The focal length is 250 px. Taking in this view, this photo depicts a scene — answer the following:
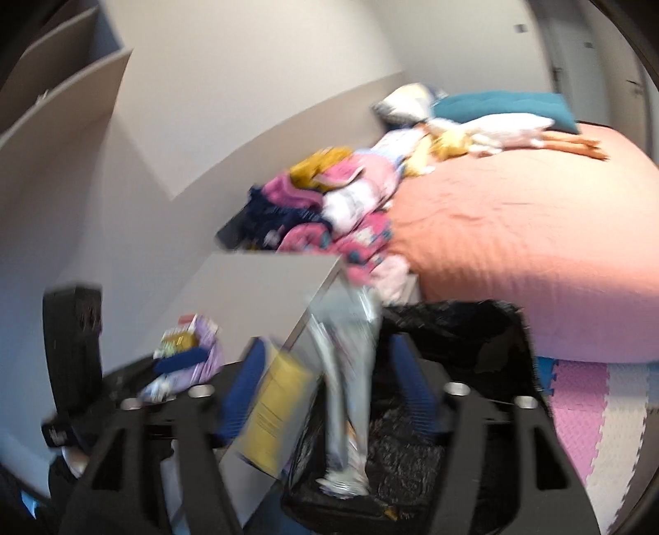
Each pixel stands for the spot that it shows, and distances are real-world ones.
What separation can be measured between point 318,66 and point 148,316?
4.461ft

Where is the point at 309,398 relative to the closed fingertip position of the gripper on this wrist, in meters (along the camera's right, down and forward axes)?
(-0.037, 0.166, 0.256)

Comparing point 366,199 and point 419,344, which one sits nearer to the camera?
point 419,344

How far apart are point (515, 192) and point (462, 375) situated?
73.7 centimetres

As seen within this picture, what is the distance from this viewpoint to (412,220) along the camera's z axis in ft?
2.85

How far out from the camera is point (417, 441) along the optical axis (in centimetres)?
39.6

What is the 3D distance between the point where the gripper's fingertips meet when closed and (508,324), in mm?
324

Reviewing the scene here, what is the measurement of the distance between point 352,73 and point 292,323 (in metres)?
1.61

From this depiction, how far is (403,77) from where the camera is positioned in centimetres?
184.3

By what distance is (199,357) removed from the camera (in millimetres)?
219

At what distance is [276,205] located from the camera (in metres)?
0.68

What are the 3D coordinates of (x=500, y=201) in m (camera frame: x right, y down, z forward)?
(0.620, -0.274, 0.741)

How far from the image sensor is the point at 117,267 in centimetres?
49.3

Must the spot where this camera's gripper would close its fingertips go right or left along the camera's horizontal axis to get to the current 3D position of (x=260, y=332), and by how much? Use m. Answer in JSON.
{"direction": "left", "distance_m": 0.111}

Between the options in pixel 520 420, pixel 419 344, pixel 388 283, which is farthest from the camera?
pixel 388 283

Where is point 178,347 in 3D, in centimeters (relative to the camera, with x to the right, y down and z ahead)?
(-25.9, 12.0, 36.3)

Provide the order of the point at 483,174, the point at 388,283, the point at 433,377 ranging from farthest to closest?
1. the point at 483,174
2. the point at 388,283
3. the point at 433,377

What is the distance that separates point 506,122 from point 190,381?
1619mm

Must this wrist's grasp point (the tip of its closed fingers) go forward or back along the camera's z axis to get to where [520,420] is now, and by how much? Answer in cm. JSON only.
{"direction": "back", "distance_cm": 7.5}

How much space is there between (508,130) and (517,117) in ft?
0.47

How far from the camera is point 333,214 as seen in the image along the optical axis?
74.0 cm

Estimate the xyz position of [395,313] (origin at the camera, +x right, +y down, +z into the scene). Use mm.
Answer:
(112, 64, 424)

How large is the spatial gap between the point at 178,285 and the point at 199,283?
9.5cm

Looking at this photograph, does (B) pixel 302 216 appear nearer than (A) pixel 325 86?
Yes

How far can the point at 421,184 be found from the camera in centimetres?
102.1

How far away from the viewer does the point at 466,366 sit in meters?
0.45

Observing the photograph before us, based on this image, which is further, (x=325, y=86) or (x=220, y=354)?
(x=325, y=86)
